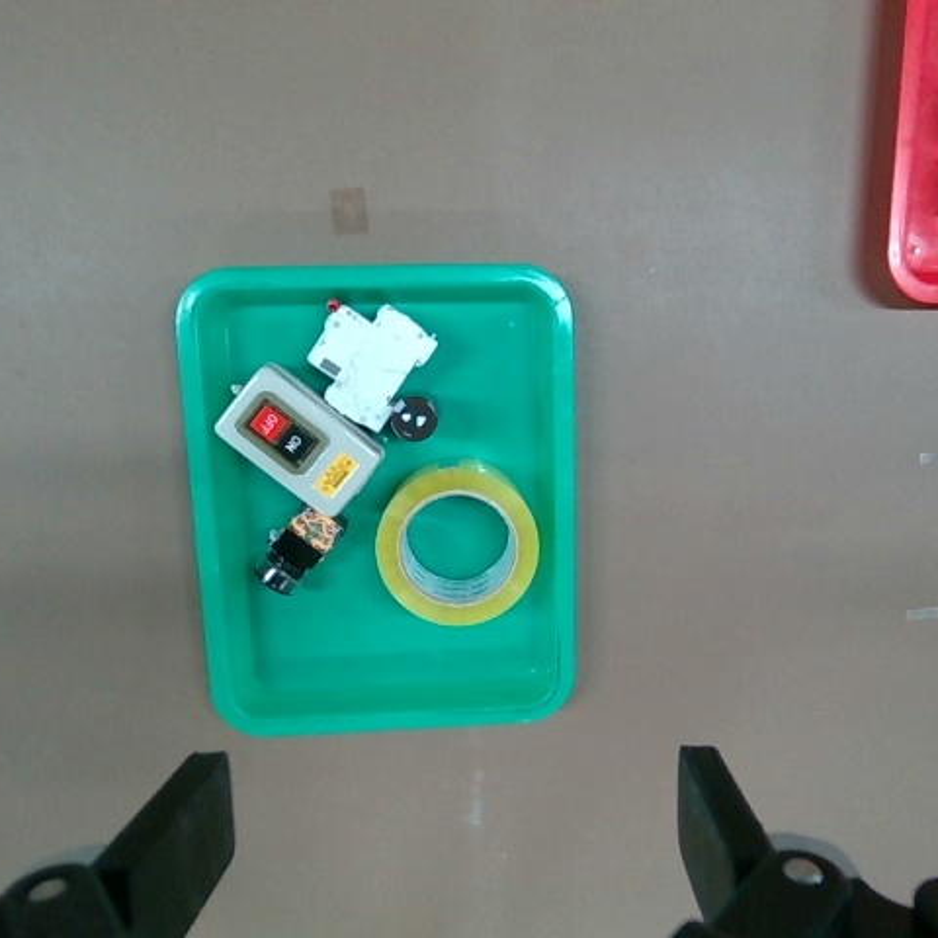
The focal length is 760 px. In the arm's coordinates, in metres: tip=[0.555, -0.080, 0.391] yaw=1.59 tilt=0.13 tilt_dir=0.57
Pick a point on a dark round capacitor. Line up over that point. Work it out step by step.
Dark round capacitor: at (415, 419)
Going straight down, the gripper lands at: (455, 468)
Error right in the picture ≈ -0.025 m
Error up in the picture ≈ 0.034 m
Picture right, in the arm's axes = (cos(yaw), sin(yaw)) = (cos(1.59), sin(1.59)) = (-0.019, 1.000)
Picture up, in the arm's axes = (-sin(yaw), cos(yaw)) = (-1.000, -0.019)
Move = error right × picture right + error up × picture up = -0.025 × (-0.019, 1.000) + 0.034 × (-1.000, -0.019) = (-0.034, -0.026) m
New position = tip + move = (0.555, -0.080) + (-0.034, -0.026) = (0.521, -0.106) m
Distance to move = √((-0.034)² + (-0.026)²) = 0.043 m
Lined up to begin with (within 0.02 m)? 0.043 ≥ 0.02, so no
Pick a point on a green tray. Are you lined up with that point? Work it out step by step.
Green tray: at (325, 659)
Going straight down, the gripper lands at: (455, 468)
Error right in the picture ≈ -0.103 m
Error up in the picture ≈ -0.152 m
Picture right, in the arm's axes = (cos(yaw), sin(yaw)) = (cos(1.59), sin(1.59)) = (-0.019, 1.000)
Picture up, in the arm's axes = (-sin(yaw), cos(yaw)) = (-1.000, -0.019)
Move = error right × picture right + error up × picture up = -0.103 × (-0.019, 1.000) + (-0.152) × (-1.000, -0.019) = (0.154, -0.100) m
New position = tip + move = (0.555, -0.080) + (0.154, -0.100) = (0.709, -0.180) m
Distance to move = √(0.154² + (-0.100)²) = 0.184 m
Lined up (within 0.02 m)? 0.184 ≥ 0.02, so no
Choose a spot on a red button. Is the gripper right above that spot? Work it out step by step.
Red button: at (272, 421)
Going straight down, the gripper lands at: (455, 468)
Error right in the picture ≈ -0.116 m
Error up in the picture ≈ 0.035 m
Picture right, in the arm's axes = (cos(yaw), sin(yaw)) = (cos(1.59), sin(1.59)) = (-0.019, 1.000)
Picture up, in the arm's axes = (-sin(yaw), cos(yaw)) = (-1.000, -0.019)
Move = error right × picture right + error up × picture up = -0.116 × (-0.019, 1.000) + 0.035 × (-1.000, -0.019) = (-0.033, -0.117) m
New position = tip + move = (0.555, -0.080) + (-0.033, -0.117) = (0.522, -0.197) m
Distance to move = √((-0.033)² + (-0.117)²) = 0.122 m
Lined up (within 0.02 m)? 0.122 ≥ 0.02, so no
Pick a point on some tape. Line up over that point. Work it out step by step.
Tape: at (446, 600)
Going straight down, the gripper lands at: (455, 468)
Error right in the picture ≈ -0.009 m
Error up in the picture ≈ -0.093 m
Picture right, in the arm's axes = (cos(yaw), sin(yaw)) = (cos(1.59), sin(1.59)) = (-0.019, 1.000)
Picture up, in the arm's axes = (-sin(yaw), cos(yaw)) = (-1.000, -0.019)
Move = error right × picture right + error up × picture up = -0.009 × (-0.019, 1.000) + (-0.093) × (-1.000, -0.019) = (0.093, -0.007) m
New position = tip + move = (0.555, -0.080) + (0.093, -0.007) = (0.648, -0.087) m
Distance to move = √(0.093² + (-0.007)²) = 0.093 m
Lined up to begin with (within 0.02 m)? 0.093 ≥ 0.02, so no
